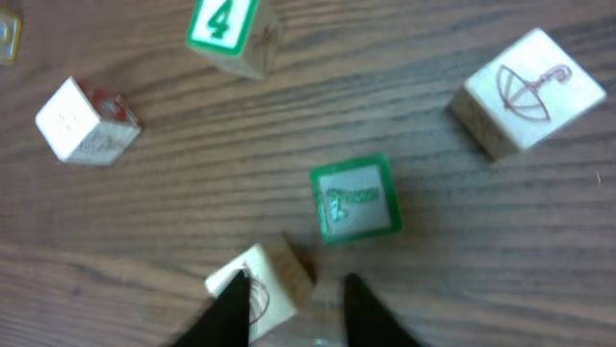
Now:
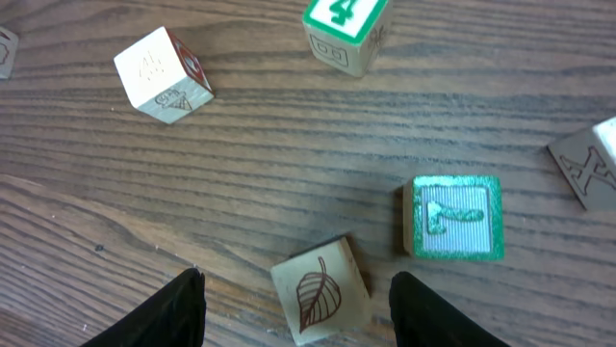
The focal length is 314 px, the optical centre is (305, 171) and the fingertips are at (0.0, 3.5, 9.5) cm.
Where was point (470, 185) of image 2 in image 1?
[363, 166]
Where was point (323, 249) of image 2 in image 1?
[247, 253]
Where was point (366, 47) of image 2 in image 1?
[251, 54]
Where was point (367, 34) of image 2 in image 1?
[245, 41]
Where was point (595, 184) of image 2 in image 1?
[488, 136]
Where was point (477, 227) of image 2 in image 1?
[375, 205]
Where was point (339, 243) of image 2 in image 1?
[259, 245]
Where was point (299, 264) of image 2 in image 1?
[228, 271]
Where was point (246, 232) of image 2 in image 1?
[197, 249]
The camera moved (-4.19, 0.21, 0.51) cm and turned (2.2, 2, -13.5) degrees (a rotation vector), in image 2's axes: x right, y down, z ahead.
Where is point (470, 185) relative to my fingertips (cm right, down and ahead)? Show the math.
In image 1: (363, 166)
Lens distortion: small
Corrected for the turn = (363, 166) rotated by (-2.2, -2, 13.5) degrees = (350, 190)
Disparity in x = 350 - 470 = -120 px
Pixels from centre = 350 - 305 = 45 px
Depth = (focal length * move right - pixels from centre * move ahead) / disparity = (314 * (-4.19) - 45 * 0.51) / (-120) = (-1315.66 - 22.95) / (-120) = -1338.61 / (-120) = 11.2 cm
Right of the camera = (x - centre x) * depth / focal length = (470 - 305) * 11.2 / 314 = 5.9 cm
Down from the camera = (y - centre y) * depth / focal length = (185 - 171) * 11.2 / 314 = 0.5 cm
From the fingertips = (right, down, depth) - fingertips = (5.9, 0.5, 11.2) - (0.0, 3.5, 9.5) = (5.9, -3.0, 1.7) cm
Between the fingers? no
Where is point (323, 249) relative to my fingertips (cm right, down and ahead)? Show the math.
In image 1: (247, 253)
Lens distortion: small
Corrected for the turn = (247, 253) rotated by (-2.2, -2, 13.5) degrees = (216, 249)
Disparity in x = 216 - 323 = -107 px
Pixels from centre = 216 - 305 = -89 px
Depth = (focal length * move right - pixels from centre * move ahead) / disparity = (314 * (-4.19) - (-89) * 0.51) / (-107) = (-1315.66 - (-45.39)) / (-107) = -1270.27 / (-107) = 11.9 cm
Right of the camera = (x - centre x) * depth / focal length = (323 - 305) * 11.9 / 314 = 0.7 cm
Down from the camera = (y - centre y) * depth / focal length = (249 - 171) * 11.9 / 314 = 3.0 cm
From the fingertips = (right, down, depth) - fingertips = (0.7, 3.0, 11.9) - (0.0, 3.5, 9.5) = (0.7, -0.5, 2.4) cm
Between the fingers? no
